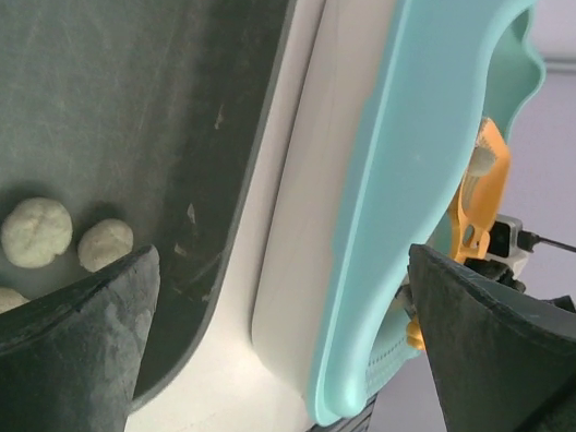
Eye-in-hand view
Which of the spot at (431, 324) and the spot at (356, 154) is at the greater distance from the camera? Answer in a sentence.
The spot at (356, 154) is further.
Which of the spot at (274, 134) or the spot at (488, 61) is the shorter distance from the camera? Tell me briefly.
Should be the spot at (488, 61).
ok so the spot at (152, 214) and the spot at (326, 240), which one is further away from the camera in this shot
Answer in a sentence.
The spot at (326, 240) is further away.
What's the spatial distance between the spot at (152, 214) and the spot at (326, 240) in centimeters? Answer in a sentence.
That's roughly 13.7 centimeters.
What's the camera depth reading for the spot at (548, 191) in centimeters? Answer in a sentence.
I'd say 78.3 centimeters.
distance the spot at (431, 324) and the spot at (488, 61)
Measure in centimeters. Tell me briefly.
Looks like 26.3 centimeters.
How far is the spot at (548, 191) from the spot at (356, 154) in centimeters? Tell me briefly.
Approximately 62.9 centimeters.
